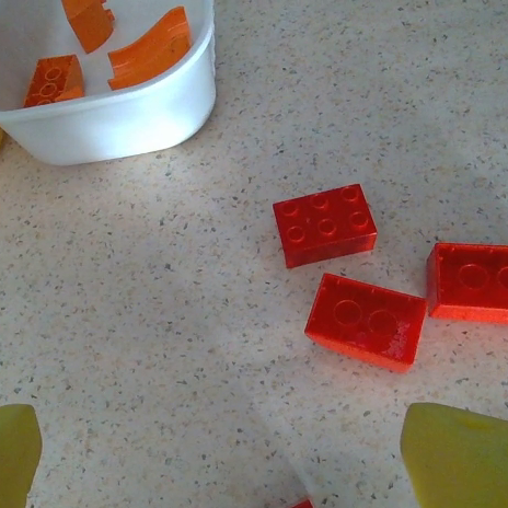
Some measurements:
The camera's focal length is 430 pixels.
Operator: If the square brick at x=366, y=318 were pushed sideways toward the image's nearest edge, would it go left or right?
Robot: Right.
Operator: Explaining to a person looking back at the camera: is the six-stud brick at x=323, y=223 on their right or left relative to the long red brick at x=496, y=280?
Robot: Right.
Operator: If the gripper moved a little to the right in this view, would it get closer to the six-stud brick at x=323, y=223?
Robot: Yes.
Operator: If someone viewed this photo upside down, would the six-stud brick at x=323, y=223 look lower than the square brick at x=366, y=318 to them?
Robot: Yes.
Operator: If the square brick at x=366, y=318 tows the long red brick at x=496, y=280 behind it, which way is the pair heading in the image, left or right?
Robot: Left.
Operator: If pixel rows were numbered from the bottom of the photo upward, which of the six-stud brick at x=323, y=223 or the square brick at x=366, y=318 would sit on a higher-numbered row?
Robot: The six-stud brick.
